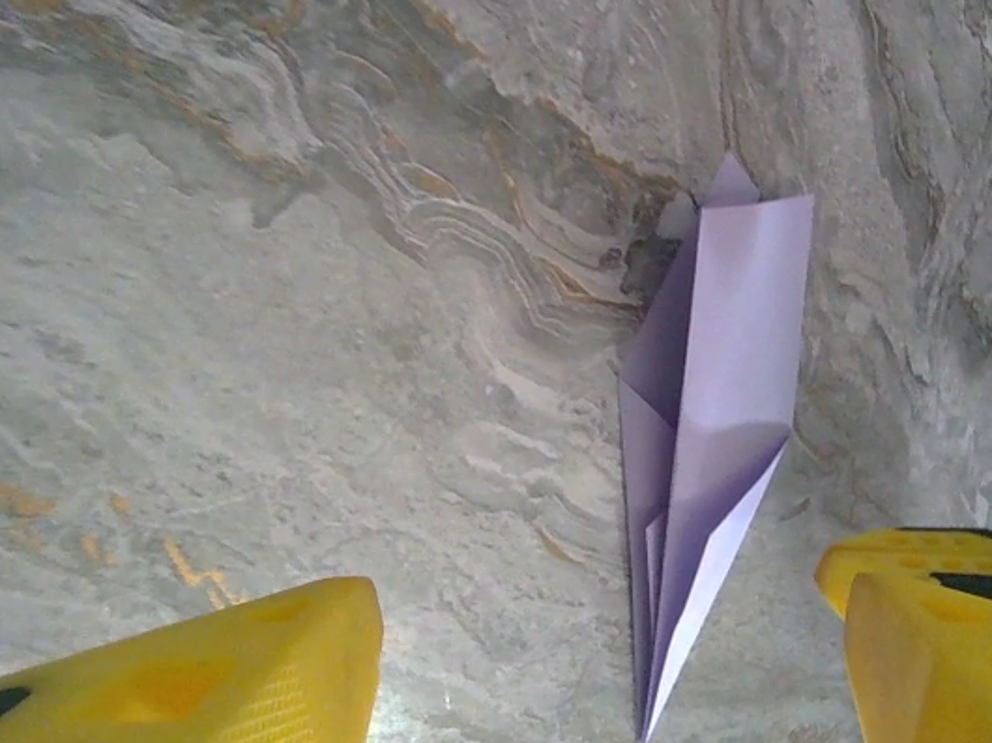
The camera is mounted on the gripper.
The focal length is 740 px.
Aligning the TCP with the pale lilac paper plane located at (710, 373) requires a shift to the right.
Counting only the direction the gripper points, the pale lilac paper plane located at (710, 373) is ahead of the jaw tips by 13.8 cm.
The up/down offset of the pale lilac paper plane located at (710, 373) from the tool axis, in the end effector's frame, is 3.8 cm down.
